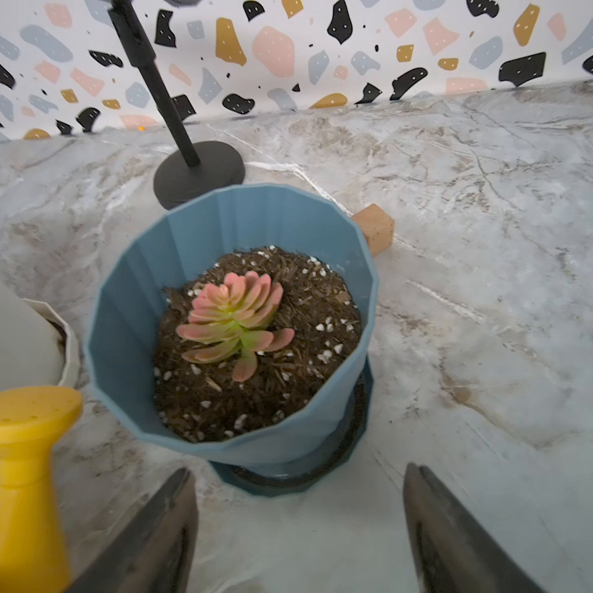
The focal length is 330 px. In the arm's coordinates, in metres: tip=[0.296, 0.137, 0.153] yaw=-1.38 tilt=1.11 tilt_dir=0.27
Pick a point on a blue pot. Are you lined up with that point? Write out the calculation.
Blue pot: pixel (129, 328)
Spot straight below the gripper: (340, 524)
Gap right in the image ≈ -0.101 m
Gap up in the image ≈ 0.077 m
Image right, in the arm's axes = (cos(yaw), sin(yaw)) = (cos(-1.38), sin(-1.38)) = (0.190, -0.982)
Image up, in the arm's axes = (-sin(yaw), cos(yaw)) = (0.982, 0.190)
Move = gap right × image right + gap up × image up = -0.101 × (0.190, -0.982) + 0.077 × (0.982, 0.190) = (0.056, 0.114) m
New position = tip + move = (0.296, 0.137) + (0.056, 0.114) = (0.352, 0.251) m
Length of the move = √(0.056² + 0.114²) = 0.127 m
Lined up (within 0.02 m)? 0.127 ≥ 0.02, so no
